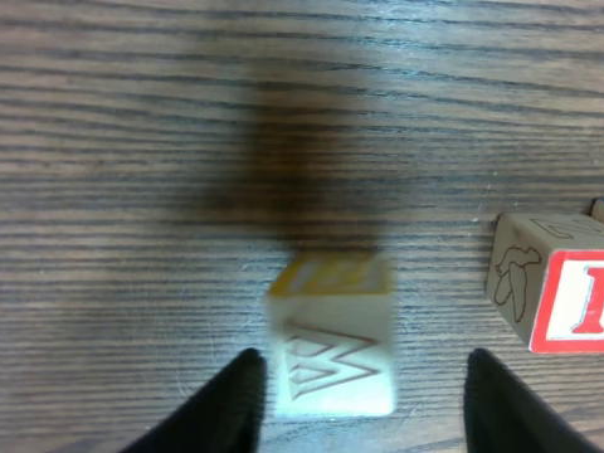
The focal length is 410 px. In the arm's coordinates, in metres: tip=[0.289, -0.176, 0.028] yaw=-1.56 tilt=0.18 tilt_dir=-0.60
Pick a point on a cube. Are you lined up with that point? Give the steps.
Cube: at (571, 272)
Where the gripper would land: (355, 372)
Error right in the picture ≈ 0.053 m
Error up in the picture ≈ 0.021 m
Picture right, in the arm's axes = (cos(yaw), sin(yaw)) = (cos(-1.56), sin(-1.56)) = (0.011, -1.000)
Picture up, in the arm's axes = (-sin(yaw), cos(yaw)) = (1.000, 0.011)
Move = error right · picture right + error up · picture up = 0.053 · (0.011, -1.000) + 0.021 · (1.000, 0.011) = (0.022, -0.053) m
Target = tip + move = (0.289, -0.176) + (0.022, -0.053) = (0.311, -0.229) m
Length of the move = √(0.022² + (-0.053)²) = 0.057 m
Lined up (within 0.02 m)? 0.057 ≥ 0.02, so no
